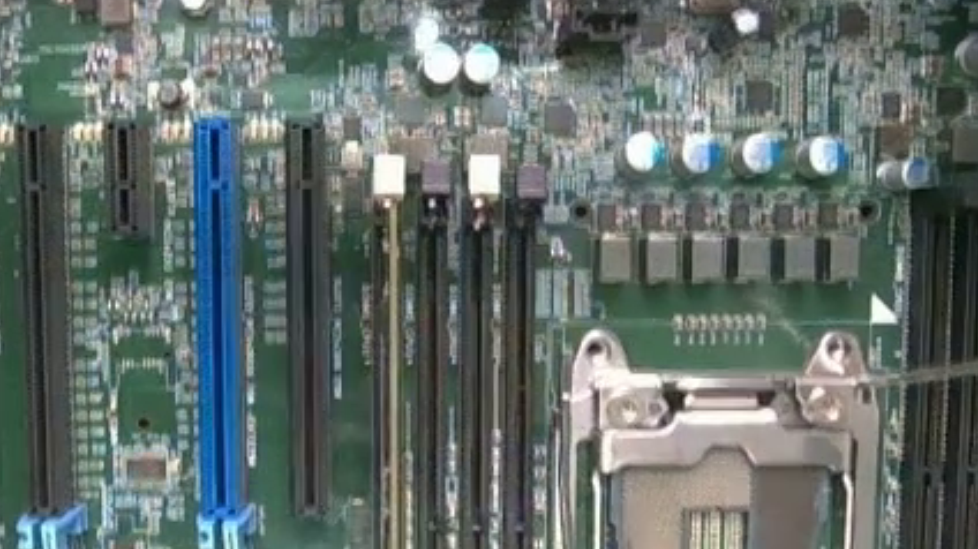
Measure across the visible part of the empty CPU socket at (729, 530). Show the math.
Real span ≈ 7.0 cm
Opposite edges: (583, 527), (876, 534)
Span in pixels = √((876 − 583)² + (534 − 527)²) = 293 px
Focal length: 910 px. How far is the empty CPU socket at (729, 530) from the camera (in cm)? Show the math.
Distance from the camera = focal length × real span / span in pixels = 910 × 7.0 / 293 = 21.7 cm
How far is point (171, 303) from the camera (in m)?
0.213
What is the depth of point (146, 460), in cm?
21.6
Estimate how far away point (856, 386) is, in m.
0.209
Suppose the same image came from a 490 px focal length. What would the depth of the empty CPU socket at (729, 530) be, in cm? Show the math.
Distance from the camera = focal length × real span / span in pixels = 490 × 7.0 / 293 = 11.7 cm
